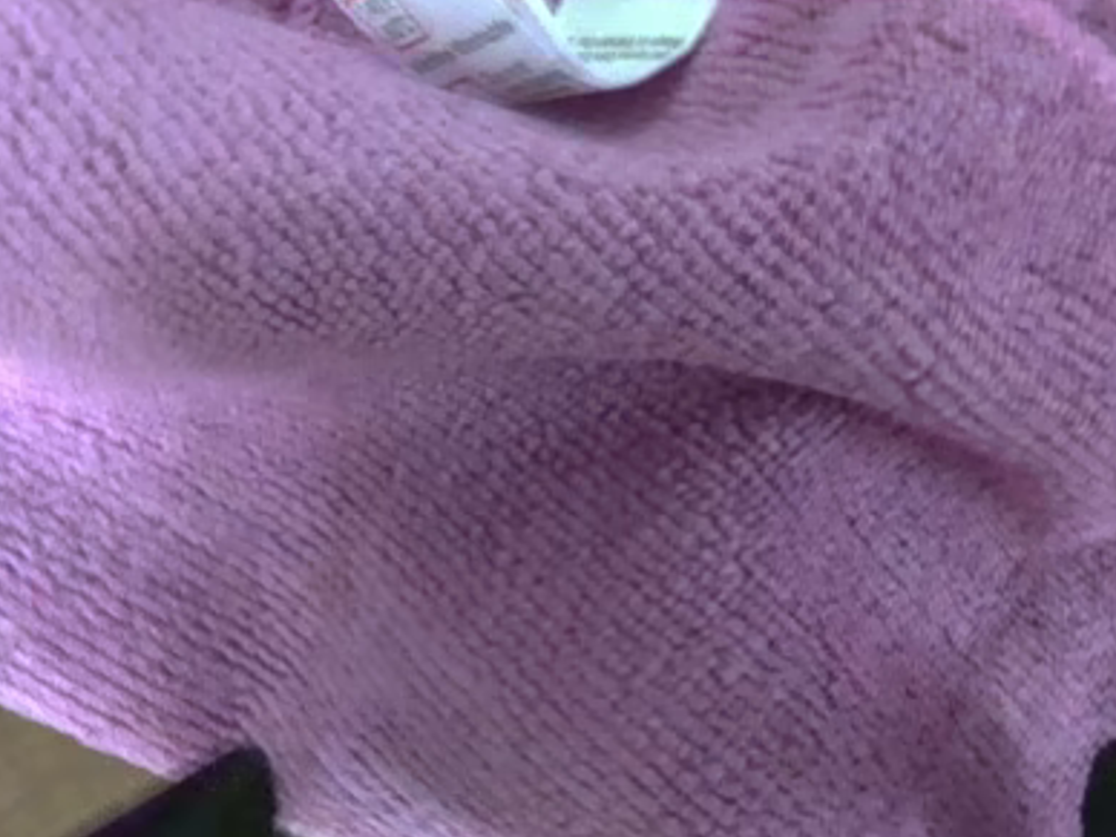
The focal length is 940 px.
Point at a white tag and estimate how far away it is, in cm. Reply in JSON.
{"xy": [455, 15], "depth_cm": 9.1}
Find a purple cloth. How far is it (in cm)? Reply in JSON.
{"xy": [697, 455], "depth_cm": 10.3}
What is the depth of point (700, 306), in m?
0.082
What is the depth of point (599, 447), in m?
0.105
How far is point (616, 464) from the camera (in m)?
0.105
